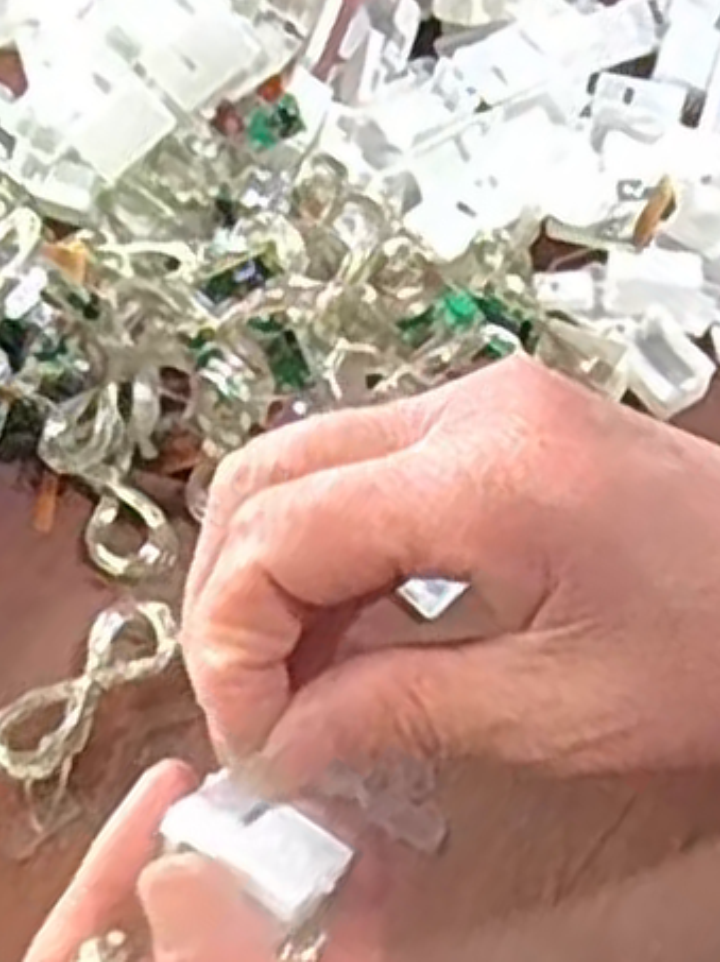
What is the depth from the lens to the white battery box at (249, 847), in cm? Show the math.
Edge pixels: (186, 795), (330, 896)
Actual size across the view ≈ 2.9 cm
Apparent size = √((330 - 186)² + (896 - 795)²) = 176 px
Focal length ≈ 1500 px
Distance = focal length · actual size / apparent size = 1500 · 2.9 / 176 = 24.7 cm
